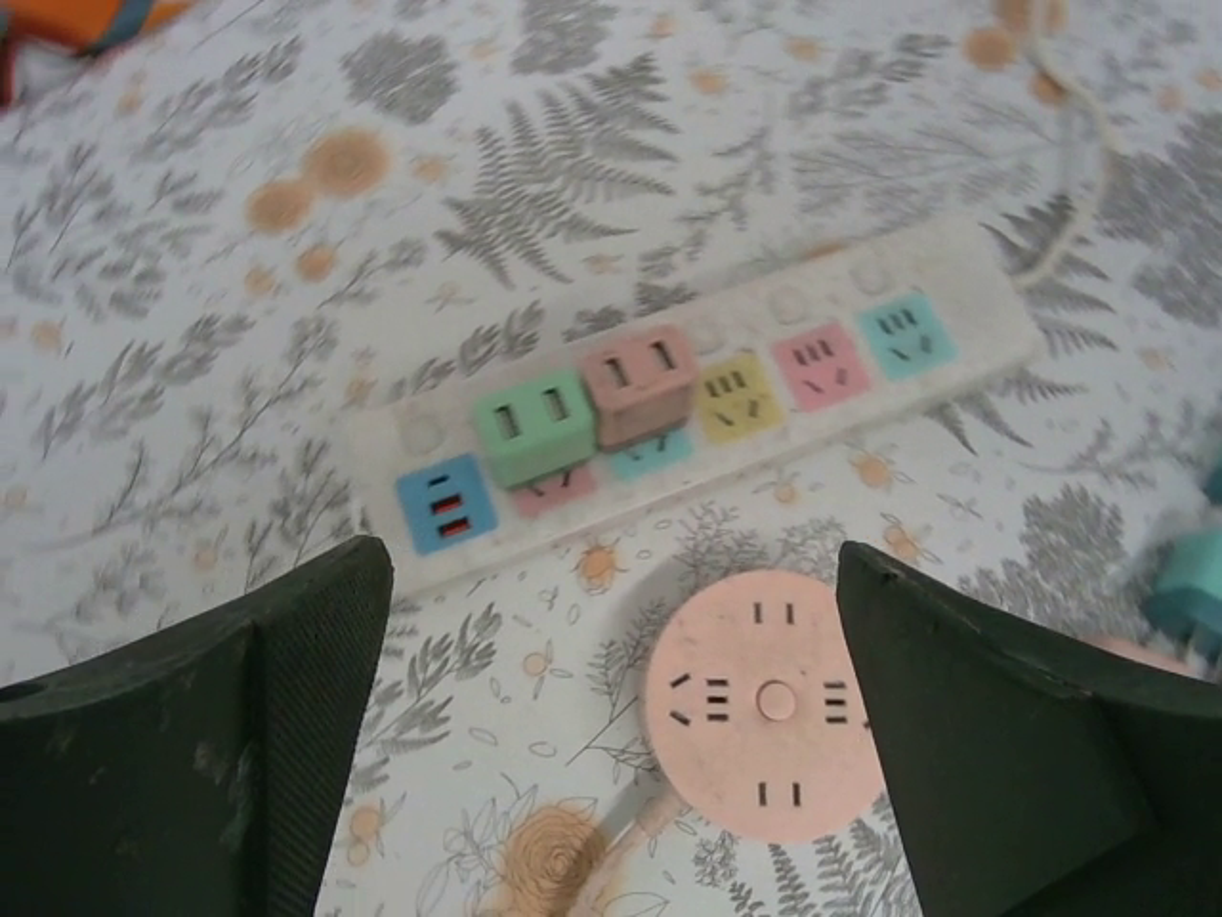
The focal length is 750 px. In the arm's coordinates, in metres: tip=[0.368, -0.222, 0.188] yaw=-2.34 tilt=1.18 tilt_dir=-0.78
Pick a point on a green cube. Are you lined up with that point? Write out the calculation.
Green cube: pixel (531, 425)
Spot straight below the gripper: (597, 632)
Error right in the image ≈ -0.025 m
Error up in the image ≈ 0.063 m
Image right, in the arm's axes = (cos(yaw), sin(yaw)) = (cos(-2.34), sin(-2.34)) = (-0.696, -0.718)
Image up, in the arm's axes = (-sin(yaw), cos(yaw)) = (0.718, -0.696)
Move = error right × image right + error up × image up = -0.025 × (-0.696, -0.718) + 0.063 × (0.718, -0.696) = (0.063, -0.026) m
Target = tip + move = (0.368, -0.222) + (0.063, -0.026) = (0.431, -0.248) m
Distance to move = √(0.063² + (-0.026)²) = 0.068 m
Lined up (within 0.02 m)? 0.068 ≥ 0.02, so no
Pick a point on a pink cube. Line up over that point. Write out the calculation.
Pink cube: pixel (642, 373)
Spot straight below the gripper: (597, 632)
Error right in the image ≈ 0.014 m
Error up in the image ≈ 0.083 m
Image right, in the arm's axes = (cos(yaw), sin(yaw)) = (cos(-2.34), sin(-2.34)) = (-0.696, -0.718)
Image up, in the arm's axes = (-sin(yaw), cos(yaw)) = (0.718, -0.696)
Move = error right × image right + error up × image up = 0.014 × (-0.696, -0.718) + 0.083 × (0.718, -0.696) = (0.050, -0.068) m
Target = tip + move = (0.368, -0.222) + (0.050, -0.068) = (0.418, -0.290) m
Distance to move = √(0.050² + (-0.068)²) = 0.084 m
Lined up before the move (within 0.02 m)? 0.084 ≥ 0.02, so no
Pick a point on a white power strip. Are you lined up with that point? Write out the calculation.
White power strip: pixel (871, 333)
Spot straight below the gripper: (597, 632)
Error right in the image ≈ 0.118 m
Error up in the image ≈ 0.125 m
Image right, in the arm's axes = (cos(yaw), sin(yaw)) = (cos(-2.34), sin(-2.34)) = (-0.696, -0.718)
Image up, in the arm's axes = (-sin(yaw), cos(yaw)) = (0.718, -0.696)
Move = error right × image right + error up × image up = 0.118 × (-0.696, -0.718) + 0.125 × (0.718, -0.696) = (0.008, -0.172) m
Target = tip + move = (0.368, -0.222) + (0.008, -0.172) = (0.376, -0.394) m
Distance to move = √(0.008² + (-0.172)²) = 0.172 m
Lined up (within 0.02 m)? 0.172 ≥ 0.02, so no
